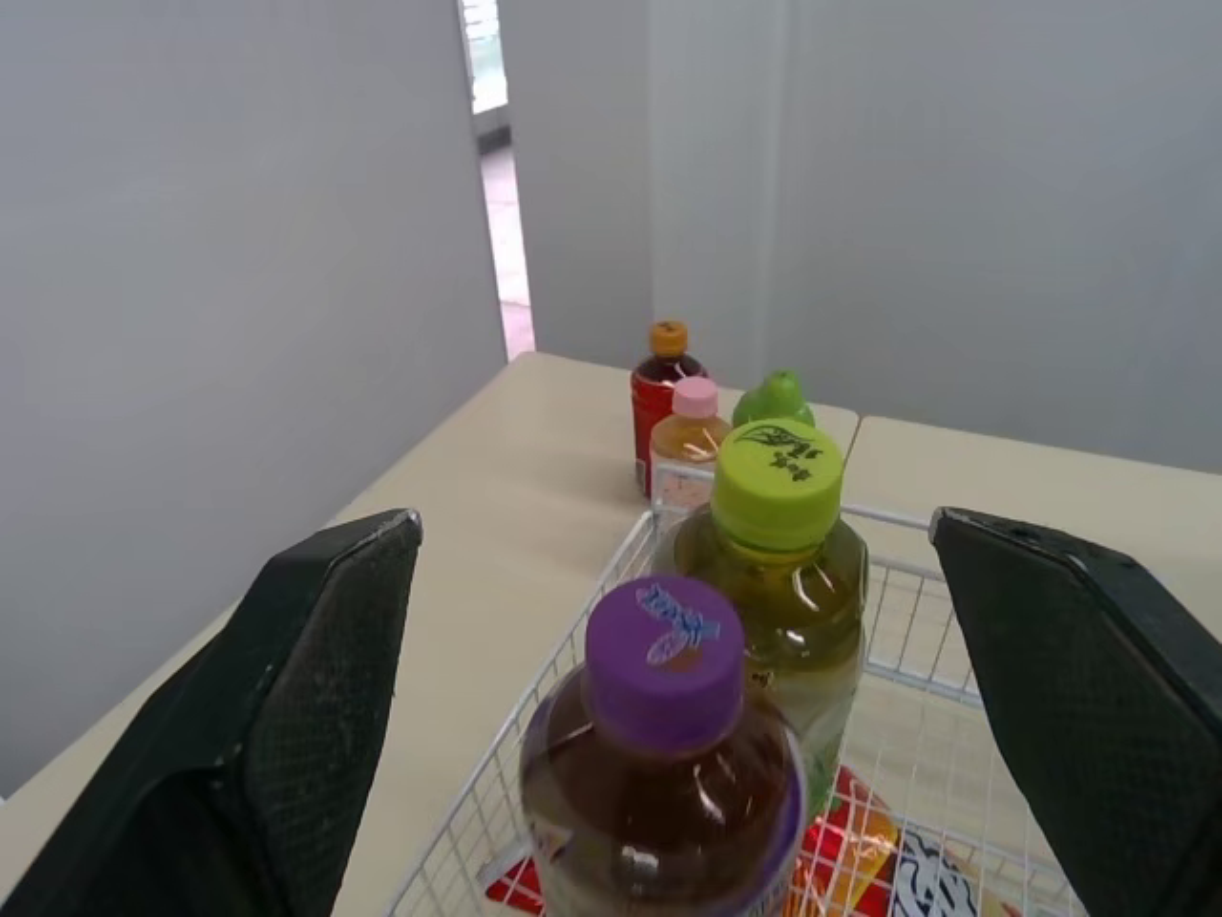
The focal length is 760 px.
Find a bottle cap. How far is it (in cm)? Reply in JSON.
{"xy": [778, 476], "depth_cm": 17.9}
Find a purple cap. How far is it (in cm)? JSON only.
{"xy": [663, 635], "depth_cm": 14.3}
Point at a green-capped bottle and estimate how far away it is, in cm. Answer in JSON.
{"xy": [770, 543], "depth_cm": 18.2}
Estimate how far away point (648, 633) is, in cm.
14.4
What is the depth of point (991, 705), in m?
0.089
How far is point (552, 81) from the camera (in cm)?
86.3
